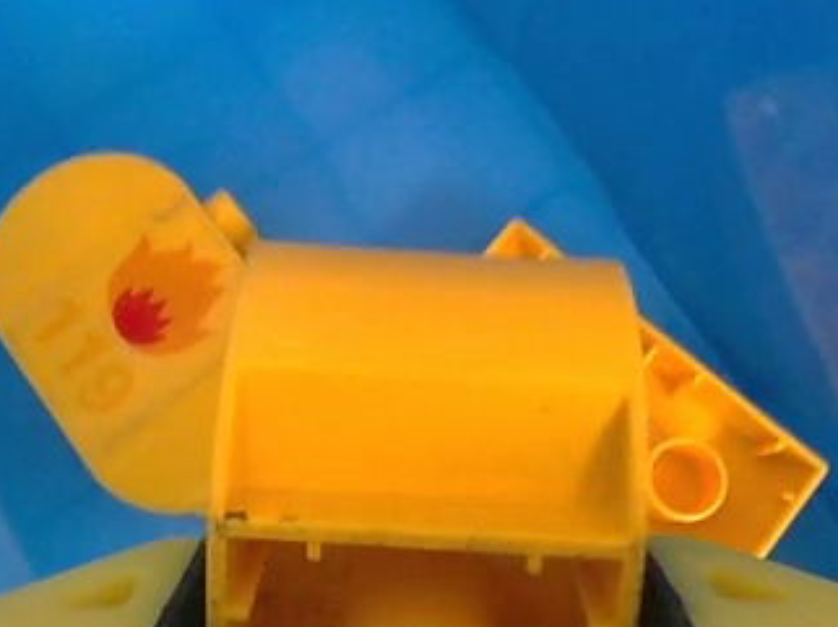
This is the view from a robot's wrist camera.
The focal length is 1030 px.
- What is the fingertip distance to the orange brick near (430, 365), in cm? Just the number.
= 2.7
